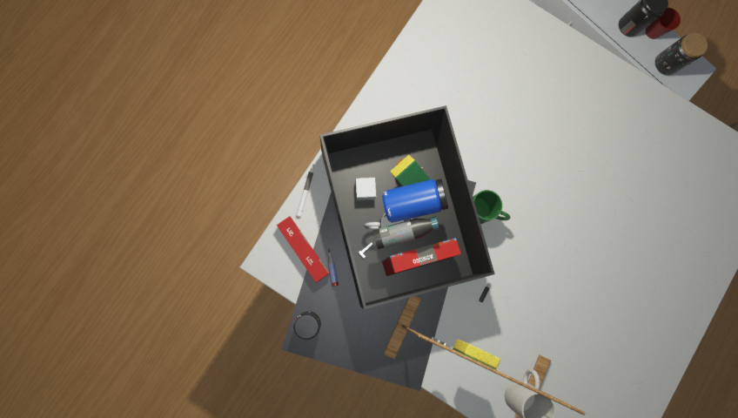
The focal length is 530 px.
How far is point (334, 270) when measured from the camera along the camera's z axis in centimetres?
131.4

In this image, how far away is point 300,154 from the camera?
2.074 m

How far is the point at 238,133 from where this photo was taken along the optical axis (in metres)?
2.070

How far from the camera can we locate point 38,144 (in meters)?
2.014

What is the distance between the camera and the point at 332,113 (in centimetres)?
210.7

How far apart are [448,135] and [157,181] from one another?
125.6 centimetres

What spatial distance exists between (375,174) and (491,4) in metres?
0.576

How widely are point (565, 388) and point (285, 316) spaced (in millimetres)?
1034

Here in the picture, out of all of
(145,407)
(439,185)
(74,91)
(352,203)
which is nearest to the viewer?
(439,185)

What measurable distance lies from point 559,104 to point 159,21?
5.168 feet

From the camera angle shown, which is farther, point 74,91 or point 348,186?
point 74,91

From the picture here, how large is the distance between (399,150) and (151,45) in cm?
127.6

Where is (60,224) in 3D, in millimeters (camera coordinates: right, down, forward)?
(-1143, 56, 1977)

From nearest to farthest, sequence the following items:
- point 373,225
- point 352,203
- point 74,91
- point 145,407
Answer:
point 373,225 < point 352,203 < point 145,407 < point 74,91

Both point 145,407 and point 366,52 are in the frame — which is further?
point 366,52

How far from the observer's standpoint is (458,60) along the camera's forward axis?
56.34 inches

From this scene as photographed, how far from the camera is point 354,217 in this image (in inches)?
53.07

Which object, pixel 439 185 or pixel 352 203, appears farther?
pixel 352 203

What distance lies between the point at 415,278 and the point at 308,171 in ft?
1.257

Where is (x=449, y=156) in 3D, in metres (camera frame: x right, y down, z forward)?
(0.195, -0.127, 1.291)

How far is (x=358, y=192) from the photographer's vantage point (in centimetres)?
130.9

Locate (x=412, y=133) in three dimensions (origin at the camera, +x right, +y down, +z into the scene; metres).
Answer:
(0.114, -0.196, 1.389)

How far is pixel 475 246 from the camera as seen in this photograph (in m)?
1.259
